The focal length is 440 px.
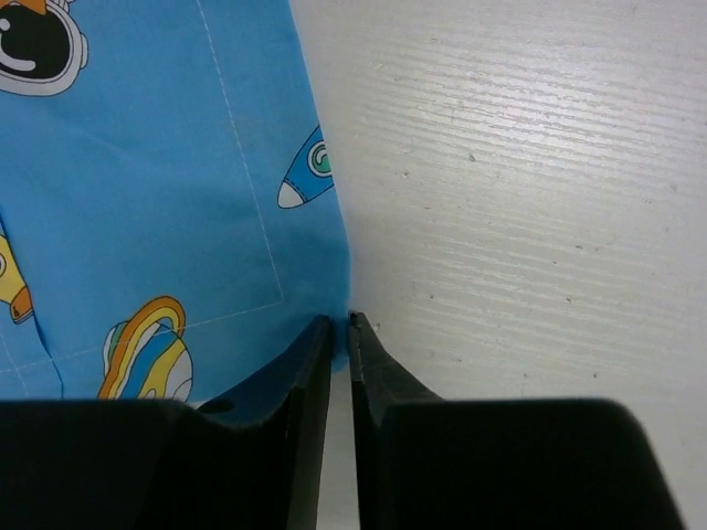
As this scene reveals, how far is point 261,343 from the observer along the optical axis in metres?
0.15

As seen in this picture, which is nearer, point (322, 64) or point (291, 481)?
point (291, 481)

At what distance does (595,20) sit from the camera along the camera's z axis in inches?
5.11

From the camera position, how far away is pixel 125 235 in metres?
0.15

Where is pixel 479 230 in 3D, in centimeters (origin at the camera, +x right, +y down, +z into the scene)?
(4.1, -1.2, 14.3)

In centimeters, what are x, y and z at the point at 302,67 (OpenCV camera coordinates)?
(-1.7, -6.3, 13.7)

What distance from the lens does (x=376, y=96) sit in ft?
0.46

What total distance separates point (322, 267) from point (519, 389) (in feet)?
0.26

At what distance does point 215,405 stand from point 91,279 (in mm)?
107

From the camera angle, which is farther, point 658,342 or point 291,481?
point 658,342

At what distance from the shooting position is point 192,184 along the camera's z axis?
0.14 m

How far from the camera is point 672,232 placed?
0.14 meters

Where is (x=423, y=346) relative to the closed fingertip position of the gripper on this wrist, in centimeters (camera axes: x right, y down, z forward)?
(2.9, 0.8, 0.1)

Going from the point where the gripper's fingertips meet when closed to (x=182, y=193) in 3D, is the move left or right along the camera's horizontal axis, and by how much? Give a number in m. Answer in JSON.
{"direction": "left", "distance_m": 0.053}

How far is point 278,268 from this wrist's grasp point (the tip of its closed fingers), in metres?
0.03

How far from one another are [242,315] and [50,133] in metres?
0.09

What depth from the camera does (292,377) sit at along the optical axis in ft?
0.30

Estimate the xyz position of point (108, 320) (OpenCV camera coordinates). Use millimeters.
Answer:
(-89, 19, 156)

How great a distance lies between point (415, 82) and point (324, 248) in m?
0.06

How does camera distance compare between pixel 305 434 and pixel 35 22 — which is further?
pixel 35 22

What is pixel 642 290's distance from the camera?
0.14 metres

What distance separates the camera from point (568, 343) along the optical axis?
0.15 metres

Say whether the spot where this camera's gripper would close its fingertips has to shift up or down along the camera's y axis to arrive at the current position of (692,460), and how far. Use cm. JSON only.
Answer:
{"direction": "down", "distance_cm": 4.7}

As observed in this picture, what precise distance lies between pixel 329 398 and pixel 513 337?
0.07 meters

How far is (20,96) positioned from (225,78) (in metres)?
0.07
